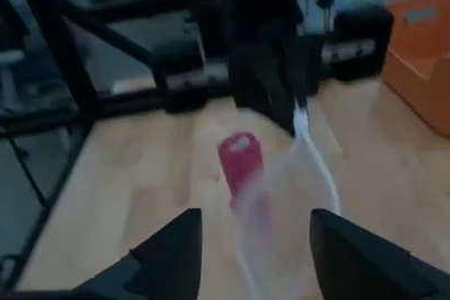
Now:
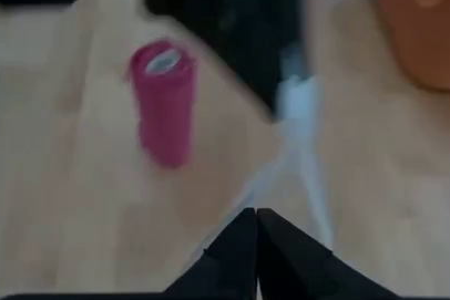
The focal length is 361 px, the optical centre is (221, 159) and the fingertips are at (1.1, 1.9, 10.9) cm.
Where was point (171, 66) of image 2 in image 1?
[245, 146]
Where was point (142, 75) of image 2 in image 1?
[229, 152]
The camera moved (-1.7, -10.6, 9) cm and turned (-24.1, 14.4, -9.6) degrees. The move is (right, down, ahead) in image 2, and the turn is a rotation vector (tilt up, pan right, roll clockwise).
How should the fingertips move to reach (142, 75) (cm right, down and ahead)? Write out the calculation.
Same point in image 1: (229, 152)
Lens distortion: small
Without the rotation = (229, 152) rotated by (24.1, -14.4, 9.6) degrees = (147, -20)
Disparity in y = -20 - 75 = -95 px
Pixels from centre = -20 - 159 = -179 px
Depth = (focal length * move down - pixels from centre * move ahead) / disparity = (361 * (-10.6) - (-179) * 9) / (-95) = (-3826.6 - (-1611)) / (-95) = -2215.6 / (-95) = 23.3 cm
Right of the camera = (x - centre x) * depth / focal length = (142 - 221) * 23.3 / 361 = -5.1 cm
Down from the camera = (y - centre y) * depth / focal length = (75 - 159) * 23.3 / 361 = -5.4 cm
From the fingertips = (right, down, depth) - fingertips = (-5.1, -5.4, 23.3) - (1.1, 1.9, 10.9) = (-6.2, -7.3, 12.4) cm
Is that point where the fingertips would close? no
